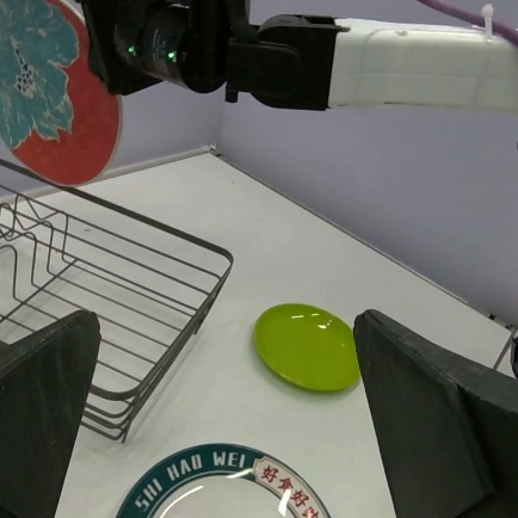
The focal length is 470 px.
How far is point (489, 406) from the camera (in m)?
0.071
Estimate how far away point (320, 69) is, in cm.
33.0
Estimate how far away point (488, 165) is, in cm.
76.3
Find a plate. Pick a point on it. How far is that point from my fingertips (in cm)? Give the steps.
Where the fingertips would meet: pixel (226, 315), depth ~ 14.9 cm
Plate: pixel (210, 493), depth ~ 44.1 cm
Ahead = object depth - fingertip depth = 44.1 - 14.9 = 29.2 cm
Right of the fingertips ~ -2.6 cm
Down from the fingertips ~ 20.1 cm
Distance = sqrt(ahead**2 + right**2 + down**2) = sqrt(29.2**2 + (-2.6)**2 + 20.1**2) = 35.5 cm
